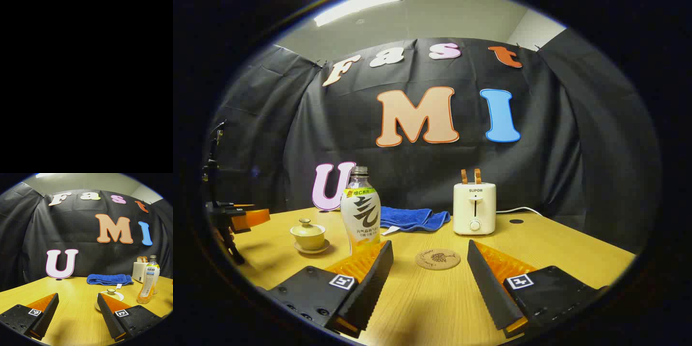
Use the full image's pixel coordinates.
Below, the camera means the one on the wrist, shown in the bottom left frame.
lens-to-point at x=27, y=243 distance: 52.1 cm
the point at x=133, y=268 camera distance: 61.7 cm
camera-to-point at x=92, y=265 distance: 66.1 cm
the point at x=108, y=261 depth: 64.4 cm
